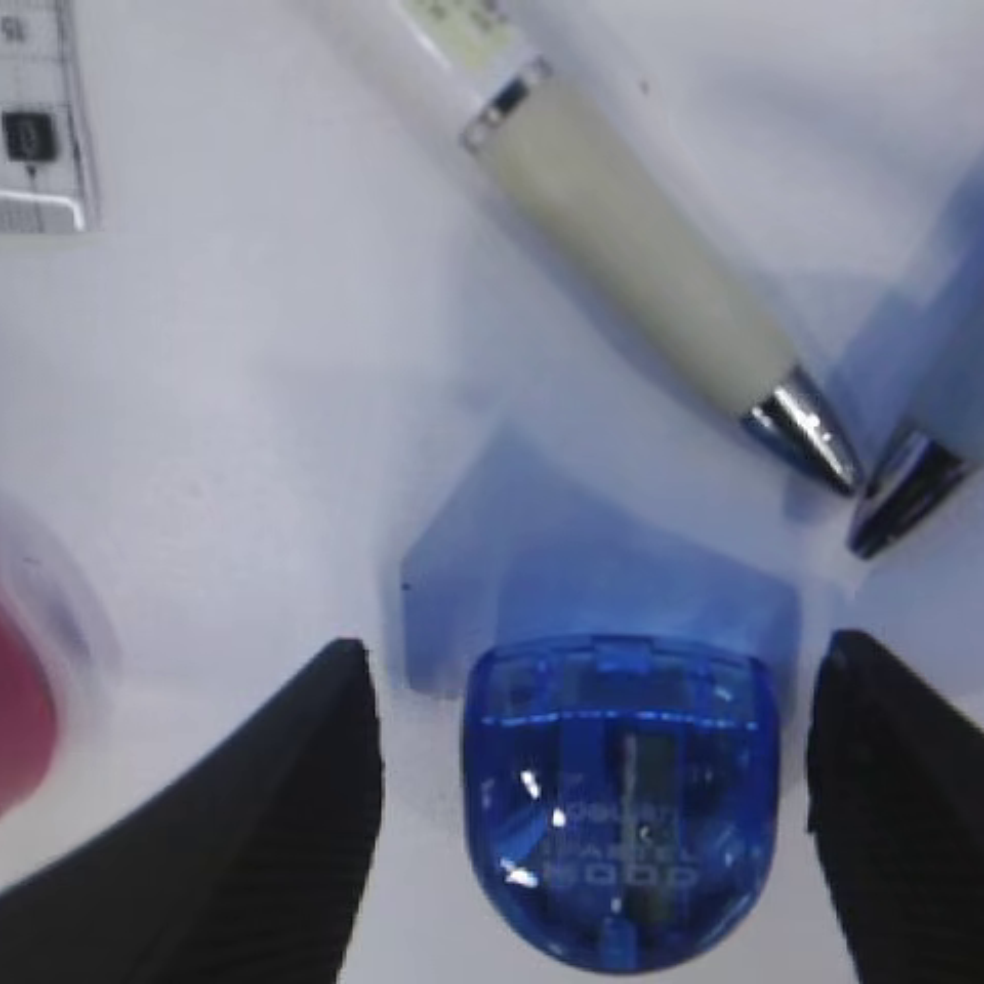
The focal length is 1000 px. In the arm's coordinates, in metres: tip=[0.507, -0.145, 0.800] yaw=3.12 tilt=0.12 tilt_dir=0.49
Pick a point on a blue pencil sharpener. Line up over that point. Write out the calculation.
Blue pencil sharpener: at (622, 790)
Spot straight below the gripper: (586, 663)
Offset right in the image ≈ 0.004 m
Offset up in the image ≈ -0.008 m
Image right, in the arm's axes = (cos(yaw), sin(yaw)) = (cos(3.12), sin(3.12)) = (-1.000, 0.022)
Image up, in the arm's axes = (-sin(yaw), cos(yaw)) = (-0.022, -1.000)
Move = offset right · image right + offset up · image up = 0.004 · (-1.000, 0.022) + (-0.008) · (-0.022, -1.000) = (-0.004, 0.008) m
New position = tip + move = (0.507, -0.145) + (-0.004, 0.008) = (0.503, -0.137) m
Distance to move = √((-0.004)² + 0.008²) = 0.009 m
Lined up before the move (within 0.02 m)? 0.009 < 0.02, so yes
